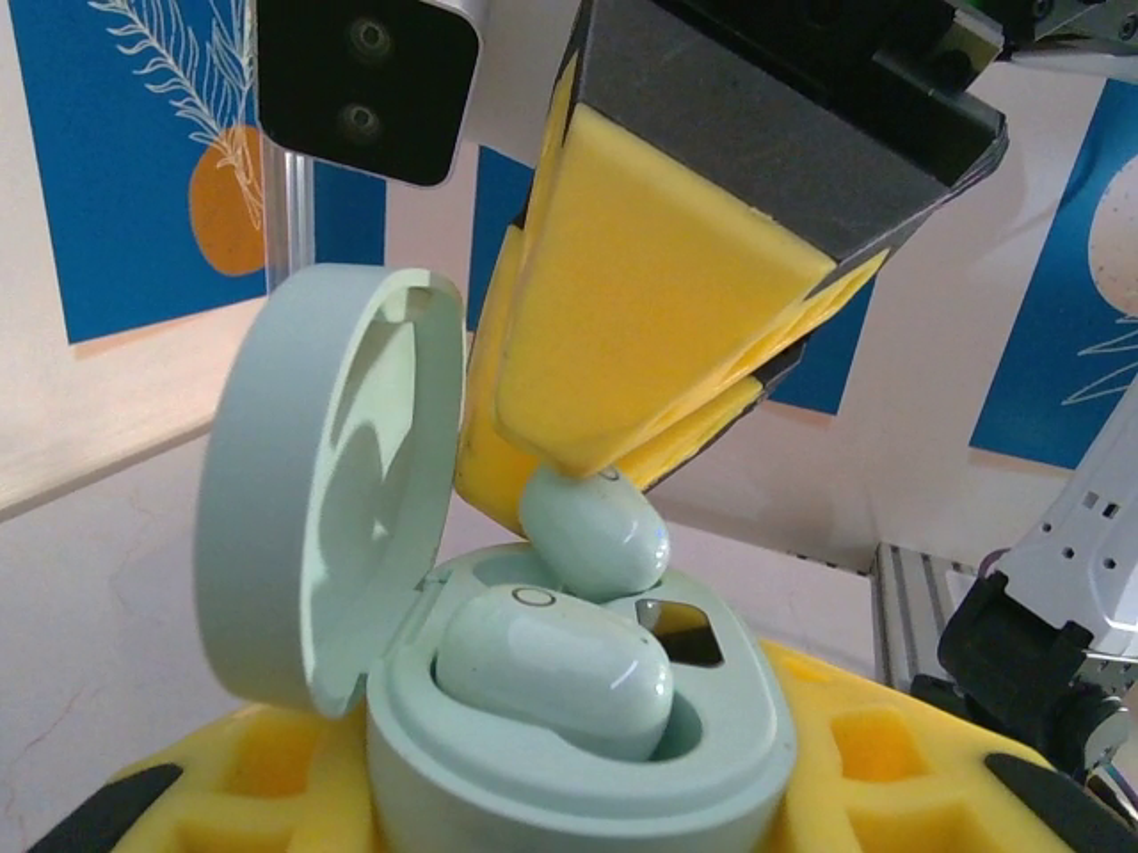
Width across the mint earbud @ <596, 535>, please. Roughly is fine. Spell it out. two centimetres
Need depth of the open case @ <587, 770> from the camera. Roughly is fine. Spell it out. six centimetres
how far away is the mint earbud @ <596, 535> from the camera in this shot
Roughly is fine. Spell it out. eight centimetres
